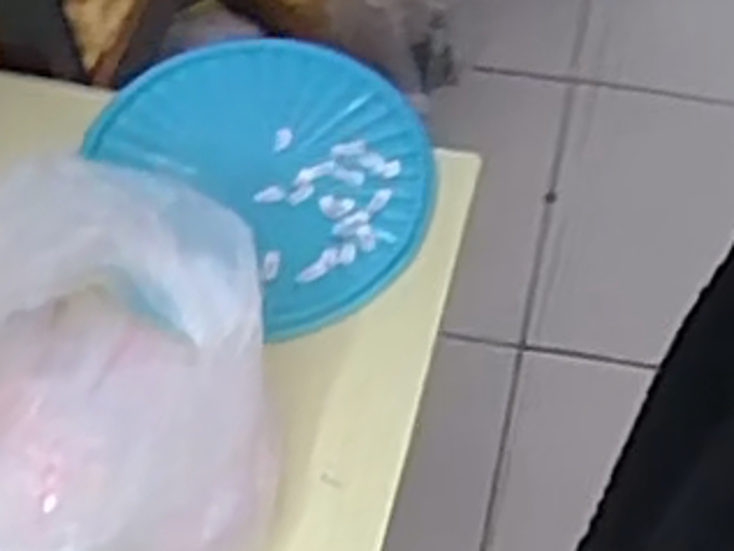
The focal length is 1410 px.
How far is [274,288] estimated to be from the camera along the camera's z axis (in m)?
0.797

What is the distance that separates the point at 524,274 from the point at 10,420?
1022 millimetres

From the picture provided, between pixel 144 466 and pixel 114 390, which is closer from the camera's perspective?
pixel 144 466

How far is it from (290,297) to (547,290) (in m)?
0.916

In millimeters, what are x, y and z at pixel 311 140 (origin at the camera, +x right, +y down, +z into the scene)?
(-33, -81, 851)

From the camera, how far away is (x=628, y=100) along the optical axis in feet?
5.922

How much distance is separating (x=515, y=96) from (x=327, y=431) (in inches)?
42.85

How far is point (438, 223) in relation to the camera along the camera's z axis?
81.7 centimetres

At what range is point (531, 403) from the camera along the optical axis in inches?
62.95

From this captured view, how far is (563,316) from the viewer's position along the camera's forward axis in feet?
5.418

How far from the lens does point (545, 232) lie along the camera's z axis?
1.715 meters

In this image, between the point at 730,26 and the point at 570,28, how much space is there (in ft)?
0.708

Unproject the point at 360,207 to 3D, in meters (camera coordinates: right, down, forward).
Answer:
(-0.004, -0.039, 0.824)

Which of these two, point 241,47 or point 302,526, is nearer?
point 302,526

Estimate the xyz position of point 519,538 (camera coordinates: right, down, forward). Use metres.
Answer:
(0.166, 0.285, 1.519)

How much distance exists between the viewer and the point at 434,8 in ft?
5.109

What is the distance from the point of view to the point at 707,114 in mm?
1805

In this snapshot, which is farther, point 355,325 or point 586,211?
point 586,211

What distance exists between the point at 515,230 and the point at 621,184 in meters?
0.160

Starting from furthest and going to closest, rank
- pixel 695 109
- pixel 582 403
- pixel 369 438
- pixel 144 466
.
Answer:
pixel 695 109, pixel 582 403, pixel 369 438, pixel 144 466

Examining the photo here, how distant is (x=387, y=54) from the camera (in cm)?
153.2

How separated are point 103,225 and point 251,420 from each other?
0.122 metres

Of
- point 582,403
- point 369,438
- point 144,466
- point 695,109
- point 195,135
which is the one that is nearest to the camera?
point 144,466
